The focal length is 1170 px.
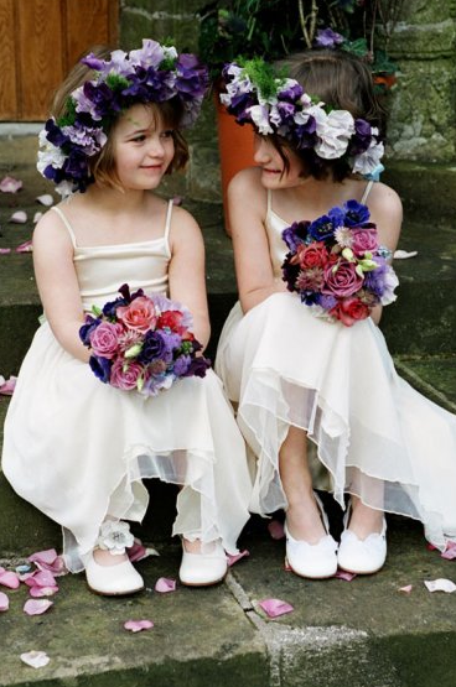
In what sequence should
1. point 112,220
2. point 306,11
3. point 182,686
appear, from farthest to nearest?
point 306,11
point 112,220
point 182,686

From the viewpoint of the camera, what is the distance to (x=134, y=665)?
7.92 ft

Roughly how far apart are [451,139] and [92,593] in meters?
2.46

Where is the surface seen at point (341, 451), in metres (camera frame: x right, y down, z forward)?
(0.27, 0.25, 2.75)

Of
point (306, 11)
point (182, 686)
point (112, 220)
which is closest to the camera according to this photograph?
point (182, 686)

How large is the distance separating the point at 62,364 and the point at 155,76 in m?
0.73

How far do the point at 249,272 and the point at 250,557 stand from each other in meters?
0.72

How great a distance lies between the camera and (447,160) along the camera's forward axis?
4.45 meters

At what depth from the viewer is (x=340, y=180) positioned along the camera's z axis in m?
3.00

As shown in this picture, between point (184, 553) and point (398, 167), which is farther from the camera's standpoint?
point (398, 167)

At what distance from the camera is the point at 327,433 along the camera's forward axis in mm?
2745

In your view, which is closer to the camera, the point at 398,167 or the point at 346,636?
the point at 346,636

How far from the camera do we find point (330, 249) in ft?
9.02

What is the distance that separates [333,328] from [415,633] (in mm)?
713

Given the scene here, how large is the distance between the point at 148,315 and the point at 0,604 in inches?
28.4

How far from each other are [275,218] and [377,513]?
31.6 inches

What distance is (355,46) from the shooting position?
3.62m

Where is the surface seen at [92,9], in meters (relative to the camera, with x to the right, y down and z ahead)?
(-0.58, -1.43, 5.01)

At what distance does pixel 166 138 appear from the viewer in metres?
2.93

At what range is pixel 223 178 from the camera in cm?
409

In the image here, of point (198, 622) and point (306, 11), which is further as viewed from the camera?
point (306, 11)

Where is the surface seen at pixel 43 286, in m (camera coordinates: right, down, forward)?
(-0.45, -0.14, 2.88)

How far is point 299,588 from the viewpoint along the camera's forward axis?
2.76 meters
